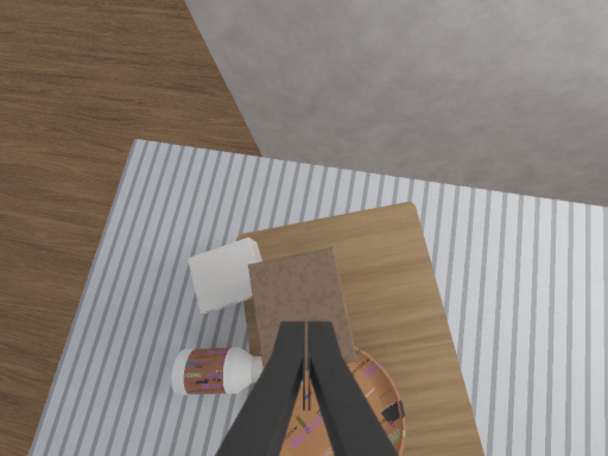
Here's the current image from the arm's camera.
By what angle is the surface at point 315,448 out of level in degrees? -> 0°
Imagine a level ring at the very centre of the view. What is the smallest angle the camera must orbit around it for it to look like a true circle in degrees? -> 13°
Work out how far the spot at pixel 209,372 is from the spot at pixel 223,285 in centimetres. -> 10.2 centimetres
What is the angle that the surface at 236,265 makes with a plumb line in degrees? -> 90°
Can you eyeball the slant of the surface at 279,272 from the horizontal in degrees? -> 0°
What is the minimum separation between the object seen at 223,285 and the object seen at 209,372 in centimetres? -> 4.5 centimetres
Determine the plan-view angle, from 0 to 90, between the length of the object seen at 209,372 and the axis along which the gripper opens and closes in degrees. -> 3°
